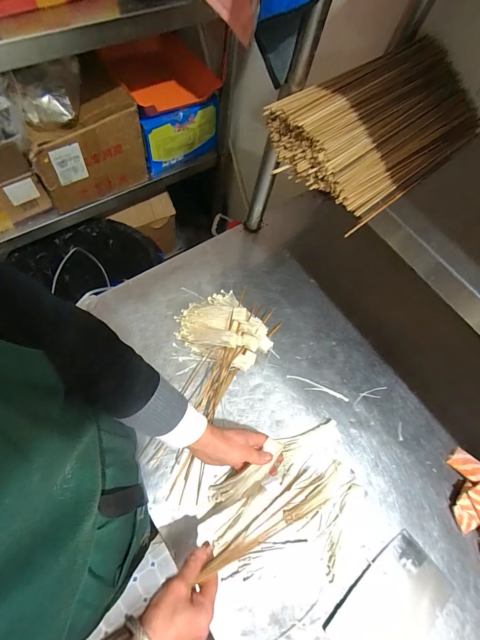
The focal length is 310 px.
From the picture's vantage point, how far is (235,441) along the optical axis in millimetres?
471

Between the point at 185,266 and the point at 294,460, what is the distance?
1.512 feet

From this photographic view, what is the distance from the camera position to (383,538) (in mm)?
551

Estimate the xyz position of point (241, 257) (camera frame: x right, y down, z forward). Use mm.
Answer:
(-1, -151, 740)

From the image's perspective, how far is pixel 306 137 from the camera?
1.400 ft

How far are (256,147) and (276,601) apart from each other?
1.178 meters

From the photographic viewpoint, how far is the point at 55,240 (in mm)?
1009

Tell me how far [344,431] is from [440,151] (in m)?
0.508

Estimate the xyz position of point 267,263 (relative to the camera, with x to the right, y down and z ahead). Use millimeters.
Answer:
(63, -138, 745)

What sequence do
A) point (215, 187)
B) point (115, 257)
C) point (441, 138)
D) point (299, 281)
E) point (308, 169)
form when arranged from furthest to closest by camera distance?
point (215, 187) → point (115, 257) → point (299, 281) → point (441, 138) → point (308, 169)

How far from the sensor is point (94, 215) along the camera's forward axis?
1008 mm

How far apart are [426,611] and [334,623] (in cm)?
15.7

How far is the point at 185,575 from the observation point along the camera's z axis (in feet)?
1.216

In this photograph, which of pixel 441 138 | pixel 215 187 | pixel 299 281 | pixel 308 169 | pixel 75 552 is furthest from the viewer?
pixel 215 187

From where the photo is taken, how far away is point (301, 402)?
2.036 feet

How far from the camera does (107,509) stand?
367 millimetres

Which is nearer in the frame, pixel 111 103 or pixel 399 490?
pixel 399 490

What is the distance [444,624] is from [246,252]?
757mm

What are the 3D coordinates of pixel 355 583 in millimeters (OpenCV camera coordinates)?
(184, 428, 516)

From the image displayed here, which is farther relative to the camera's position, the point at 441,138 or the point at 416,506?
the point at 416,506

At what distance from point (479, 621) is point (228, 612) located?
1.322 ft

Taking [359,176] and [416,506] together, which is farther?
[416,506]

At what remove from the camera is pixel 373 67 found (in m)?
0.488
